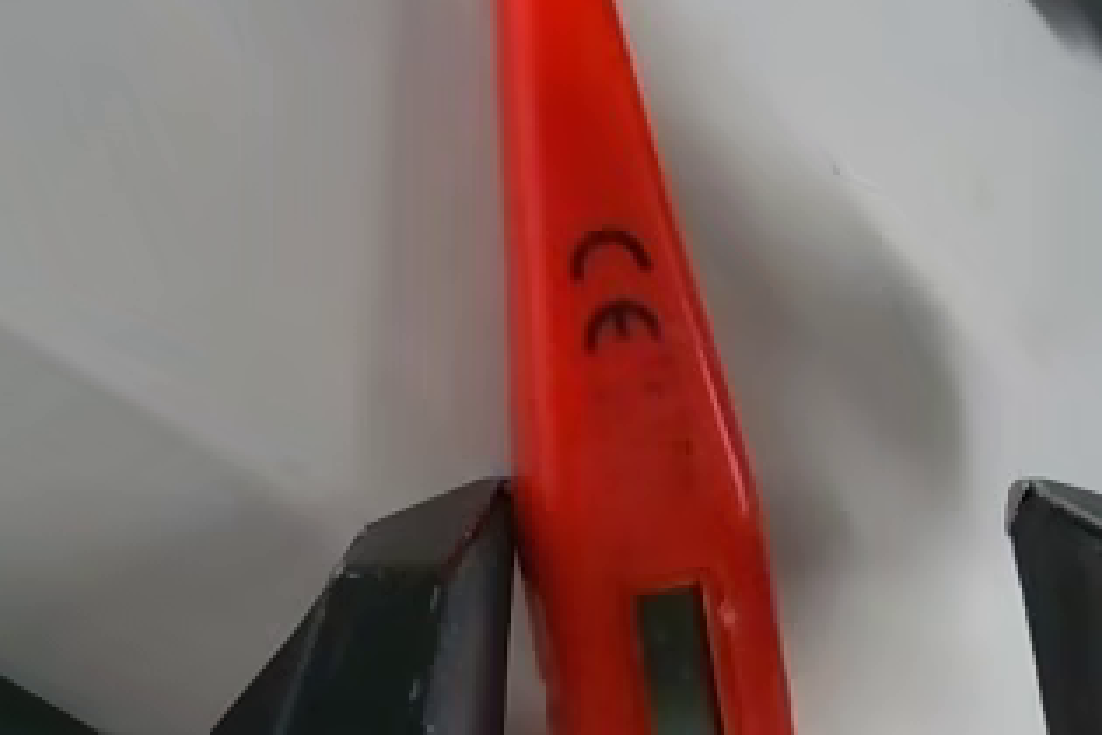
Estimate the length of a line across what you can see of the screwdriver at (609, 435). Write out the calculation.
Real span: about 1.6 cm
Endpoints: (517, 450), (731, 417)
Span in pixels = sqrt((731 - 517)^2 + (450 - 417)^2) = 217 px
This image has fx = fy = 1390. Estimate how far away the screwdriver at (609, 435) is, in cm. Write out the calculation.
Distance from the camera = focal length * real span / span in pixels = 1390 * 1.6 / 217 = 10.2 cm
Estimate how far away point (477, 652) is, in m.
0.09
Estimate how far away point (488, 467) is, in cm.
10.5
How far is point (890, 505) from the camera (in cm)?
11.5
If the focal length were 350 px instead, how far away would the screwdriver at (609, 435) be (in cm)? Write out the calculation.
Distance from the camera = focal length * real span / span in pixels = 350 * 1.6 / 217 = 2.6 cm
